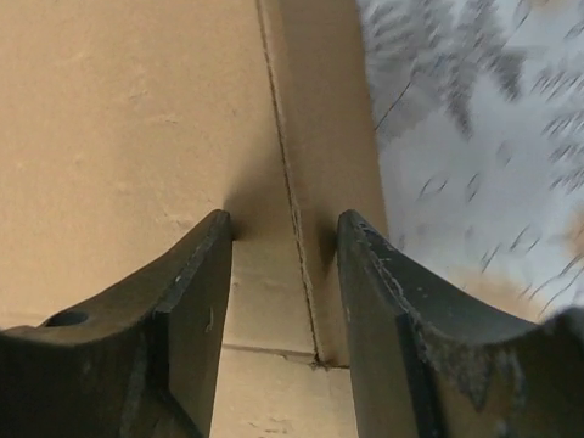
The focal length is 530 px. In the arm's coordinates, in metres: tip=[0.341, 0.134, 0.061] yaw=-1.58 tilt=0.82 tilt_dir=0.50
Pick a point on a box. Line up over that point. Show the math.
Box: pixel (76, 16)
Going straight down, the gripper lands at: (284, 220)
Gap right in the picture: about -0.069 m
Gap up in the picture: about 0.059 m
Picture right, in the arm's axes = (cos(yaw), sin(yaw)) = (cos(-1.58), sin(-1.58)) = (-0.009, -1.000)
Picture up, in the arm's axes = (-sin(yaw), cos(yaw)) = (1.000, -0.009)
Move = gap right * picture right + gap up * picture up = -0.069 * (-0.009, -1.000) + 0.059 * (1.000, -0.009) = (0.060, 0.068) m
New position = tip + move = (0.341, 0.134) + (0.060, 0.068) = (0.401, 0.202) m
Length of the move = sqrt(0.060^2 + 0.068^2) = 0.091 m
Lined up before moving (within 0.02 m)? 0.091 >= 0.02, so no
